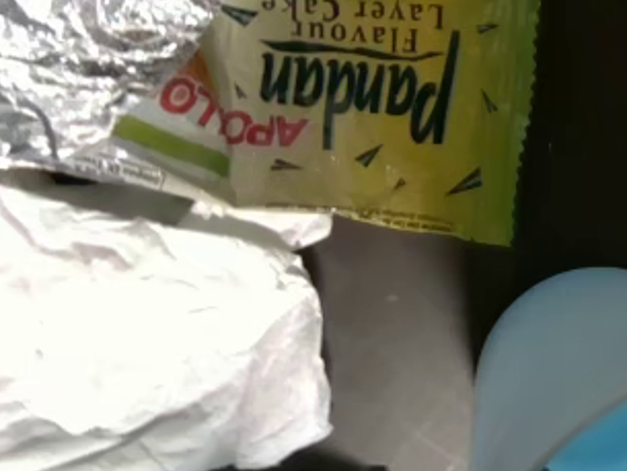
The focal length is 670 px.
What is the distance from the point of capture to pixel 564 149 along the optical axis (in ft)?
0.49

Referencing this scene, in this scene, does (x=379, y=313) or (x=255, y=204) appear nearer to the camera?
(x=255, y=204)

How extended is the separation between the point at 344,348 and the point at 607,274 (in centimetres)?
6.6

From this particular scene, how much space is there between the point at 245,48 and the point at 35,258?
0.06 metres

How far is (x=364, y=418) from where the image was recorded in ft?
0.55

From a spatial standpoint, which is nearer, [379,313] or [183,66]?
[183,66]

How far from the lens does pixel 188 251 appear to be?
14.6cm

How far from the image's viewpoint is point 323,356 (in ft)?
0.55

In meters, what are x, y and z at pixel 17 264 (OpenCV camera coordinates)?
(-0.057, 0.006, 0.145)

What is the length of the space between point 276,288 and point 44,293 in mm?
45

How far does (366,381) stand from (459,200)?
0.05 m

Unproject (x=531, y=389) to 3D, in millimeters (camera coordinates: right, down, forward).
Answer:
(33, 24, 97)

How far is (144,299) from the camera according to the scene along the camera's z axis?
0.15 m

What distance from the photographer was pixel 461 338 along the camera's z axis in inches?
6.31

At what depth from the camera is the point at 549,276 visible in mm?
154

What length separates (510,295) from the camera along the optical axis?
15.6 cm

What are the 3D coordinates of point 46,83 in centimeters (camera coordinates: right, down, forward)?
(-4.9, -2.8, 13.9)

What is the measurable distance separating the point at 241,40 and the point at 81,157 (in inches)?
1.55

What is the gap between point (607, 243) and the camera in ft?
0.50

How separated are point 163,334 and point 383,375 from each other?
0.05 m
